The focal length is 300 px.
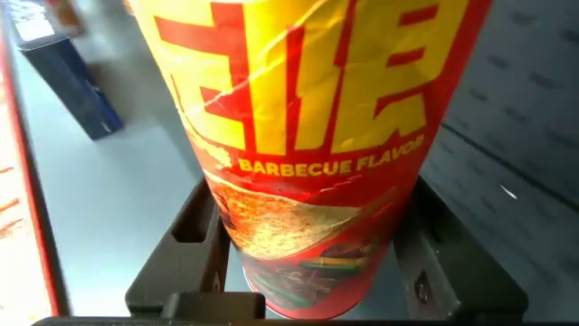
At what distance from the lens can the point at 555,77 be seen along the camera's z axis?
0.542 ft

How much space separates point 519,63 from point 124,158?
1.144 feet

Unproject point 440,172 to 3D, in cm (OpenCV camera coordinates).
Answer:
(12.9, 0.9, 25.9)

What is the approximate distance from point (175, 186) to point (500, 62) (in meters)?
0.28

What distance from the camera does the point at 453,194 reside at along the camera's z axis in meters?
0.26

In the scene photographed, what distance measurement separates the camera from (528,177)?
19.9 cm

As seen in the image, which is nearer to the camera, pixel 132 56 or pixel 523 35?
pixel 523 35

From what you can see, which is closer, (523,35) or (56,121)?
(523,35)

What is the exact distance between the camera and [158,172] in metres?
0.30

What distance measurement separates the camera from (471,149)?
8.90 inches

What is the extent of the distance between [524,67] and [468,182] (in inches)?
3.84

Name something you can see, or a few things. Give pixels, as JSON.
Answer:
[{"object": "crisp tube", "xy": [308, 136]}]

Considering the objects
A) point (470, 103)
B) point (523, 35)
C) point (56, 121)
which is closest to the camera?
point (523, 35)

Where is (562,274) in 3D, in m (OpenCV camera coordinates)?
(0.190, 0.080, 0.210)

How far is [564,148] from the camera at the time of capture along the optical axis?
17.6 centimetres

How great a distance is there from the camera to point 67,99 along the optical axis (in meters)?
0.26

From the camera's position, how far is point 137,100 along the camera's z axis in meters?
0.36

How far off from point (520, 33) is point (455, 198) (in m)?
0.14
